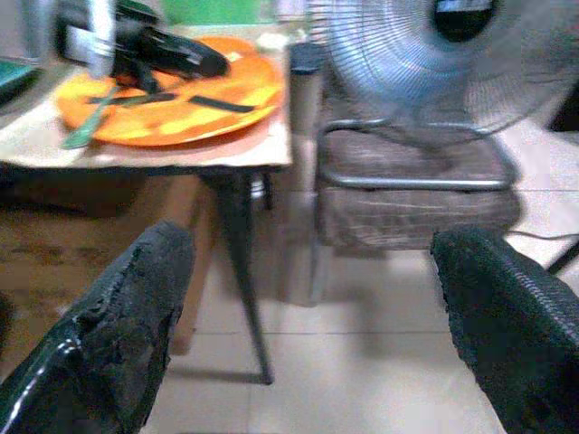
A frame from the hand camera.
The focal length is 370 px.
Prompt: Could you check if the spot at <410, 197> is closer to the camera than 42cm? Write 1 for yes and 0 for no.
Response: 0

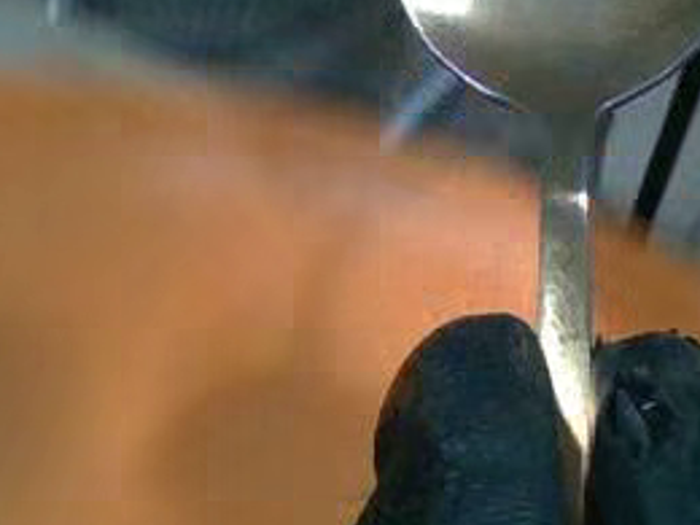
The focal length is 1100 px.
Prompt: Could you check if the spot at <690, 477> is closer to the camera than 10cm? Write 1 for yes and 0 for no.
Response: 1

